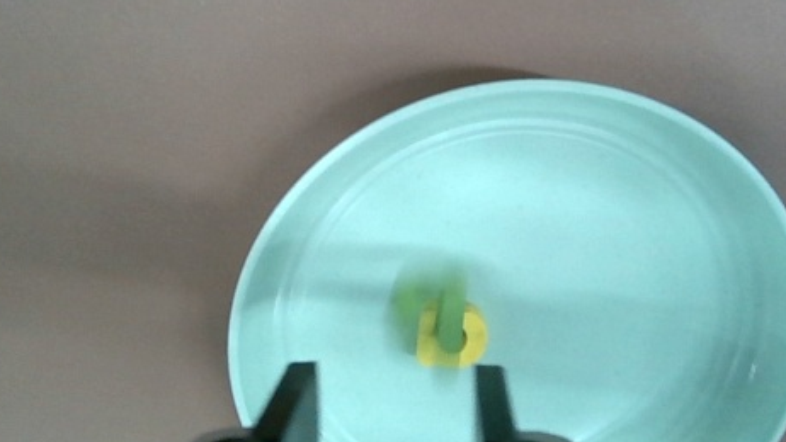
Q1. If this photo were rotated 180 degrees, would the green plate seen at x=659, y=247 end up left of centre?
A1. yes

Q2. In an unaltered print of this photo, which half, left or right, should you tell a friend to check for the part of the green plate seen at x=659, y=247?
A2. right

